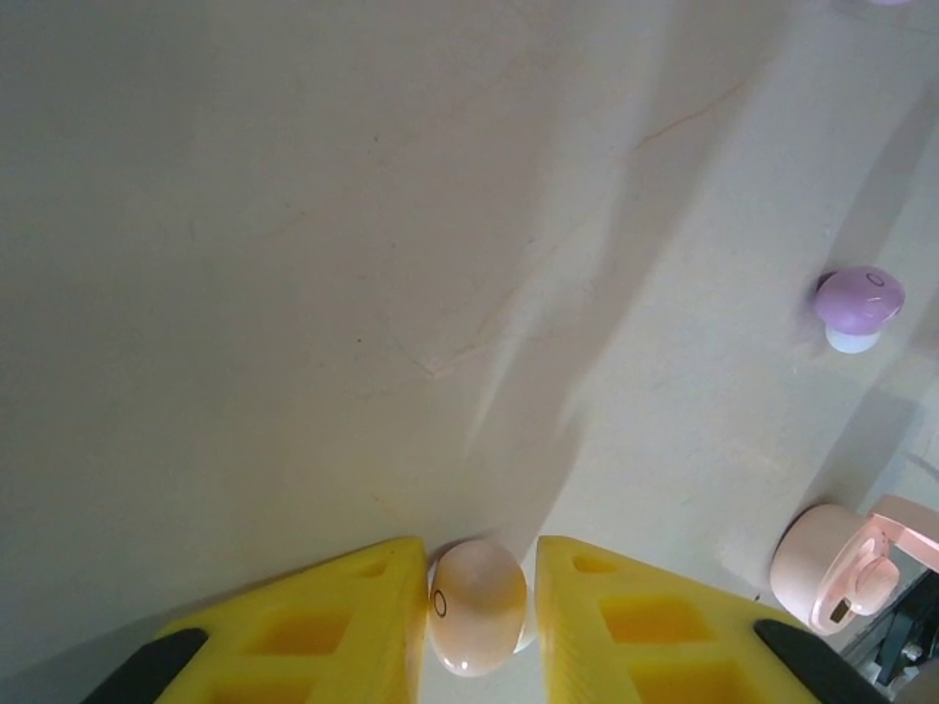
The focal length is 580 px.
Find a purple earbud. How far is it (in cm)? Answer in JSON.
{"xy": [856, 301], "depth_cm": 12.6}
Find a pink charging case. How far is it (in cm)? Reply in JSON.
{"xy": [832, 572], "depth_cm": 17.1}
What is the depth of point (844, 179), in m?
0.125
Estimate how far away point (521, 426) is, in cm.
9.4
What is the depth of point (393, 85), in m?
0.062
